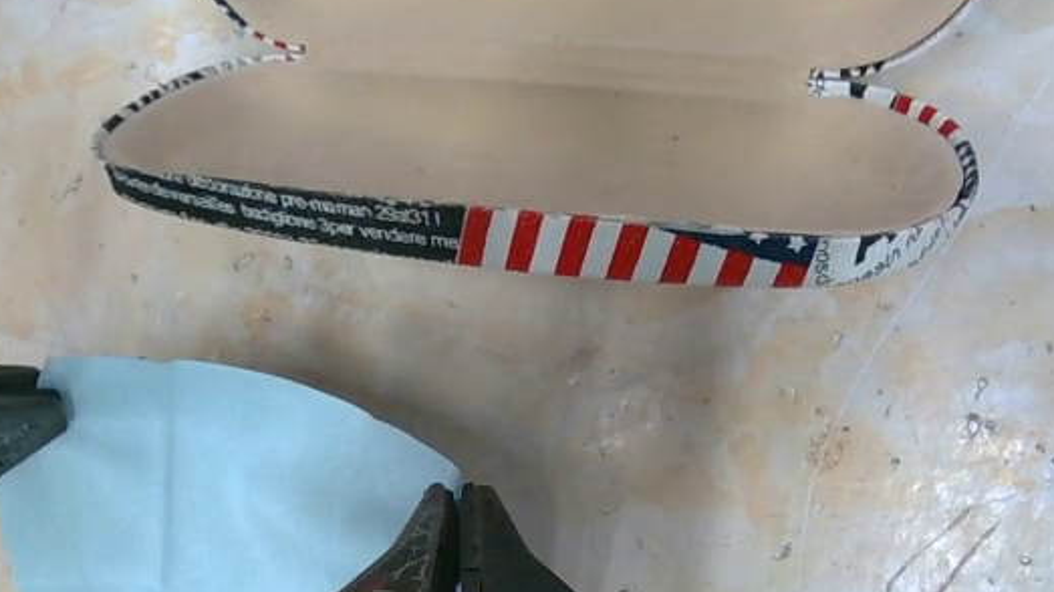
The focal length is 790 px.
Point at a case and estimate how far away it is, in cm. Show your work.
Pixel: (577, 91)
Endpoints: (146, 96), (907, 96)
Apparent size = 907 - 146 = 761 px
Real size ≈ 15.4 cm
Distance from the camera = focal length · real size / apparent size = 790 · 15.4 / 761 = 16.0 cm
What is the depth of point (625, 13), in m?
0.166
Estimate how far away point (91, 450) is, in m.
0.184
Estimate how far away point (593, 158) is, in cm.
16.7
